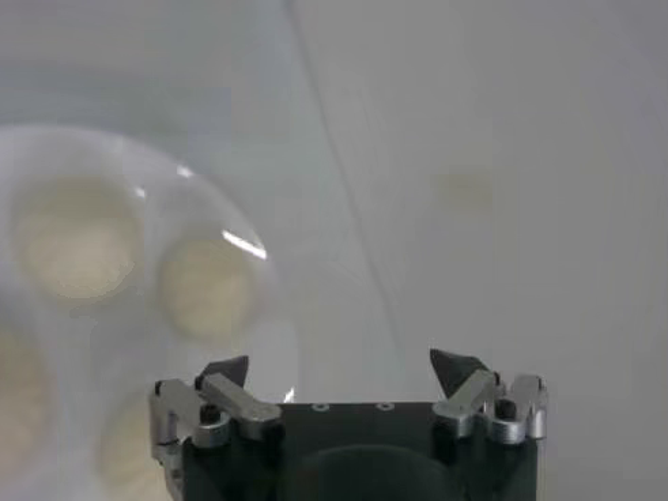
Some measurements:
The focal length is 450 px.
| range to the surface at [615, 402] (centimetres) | 41.8 |
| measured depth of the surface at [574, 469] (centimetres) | 44.9 |
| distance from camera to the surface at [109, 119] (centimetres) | 35.4 |
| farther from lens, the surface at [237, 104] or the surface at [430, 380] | surface at [430, 380] |
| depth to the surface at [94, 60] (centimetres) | 35.9 |
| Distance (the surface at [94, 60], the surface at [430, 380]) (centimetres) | 48.4 |
